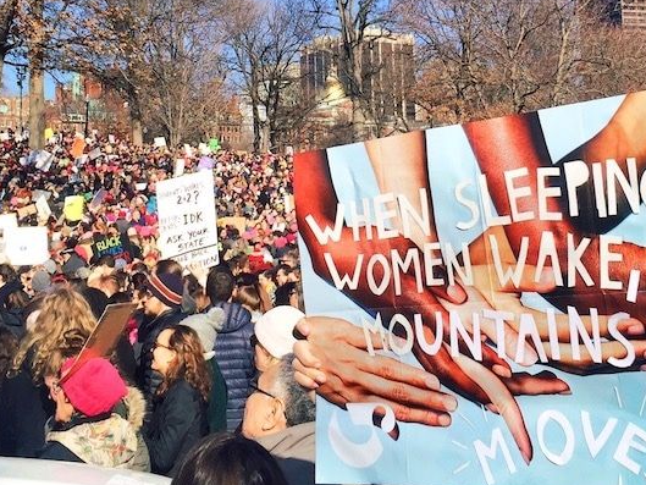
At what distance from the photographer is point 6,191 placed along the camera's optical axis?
23419 mm

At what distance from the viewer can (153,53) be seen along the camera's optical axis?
125ft

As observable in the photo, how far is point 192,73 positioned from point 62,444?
4506 cm

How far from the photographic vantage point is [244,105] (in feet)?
224

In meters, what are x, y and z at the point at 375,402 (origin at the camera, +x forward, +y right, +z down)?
(2.60, 0.15, 0.45)

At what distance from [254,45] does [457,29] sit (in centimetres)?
3029

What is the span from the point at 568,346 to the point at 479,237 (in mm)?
361

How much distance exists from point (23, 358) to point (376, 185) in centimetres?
297

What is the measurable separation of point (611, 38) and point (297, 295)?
2373cm

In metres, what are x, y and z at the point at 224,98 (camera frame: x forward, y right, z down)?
(62.96, -6.83, -9.98)

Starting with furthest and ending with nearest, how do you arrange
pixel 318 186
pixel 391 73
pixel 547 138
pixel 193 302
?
pixel 391 73 → pixel 193 302 → pixel 318 186 → pixel 547 138

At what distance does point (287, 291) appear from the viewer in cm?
746

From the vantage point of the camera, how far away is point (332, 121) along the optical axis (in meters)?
68.2

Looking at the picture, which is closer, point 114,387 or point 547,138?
point 547,138

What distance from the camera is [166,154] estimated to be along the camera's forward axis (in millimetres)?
30202

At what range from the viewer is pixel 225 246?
15004 millimetres

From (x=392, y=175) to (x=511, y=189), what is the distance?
1.16ft

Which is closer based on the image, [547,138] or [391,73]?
[547,138]

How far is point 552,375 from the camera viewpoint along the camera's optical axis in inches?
90.8

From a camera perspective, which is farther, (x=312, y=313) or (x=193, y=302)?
(x=193, y=302)

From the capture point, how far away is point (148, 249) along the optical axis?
1355cm

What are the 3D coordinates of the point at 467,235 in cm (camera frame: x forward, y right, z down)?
(240, 38, -2)

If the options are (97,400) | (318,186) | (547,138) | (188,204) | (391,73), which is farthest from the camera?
(391,73)
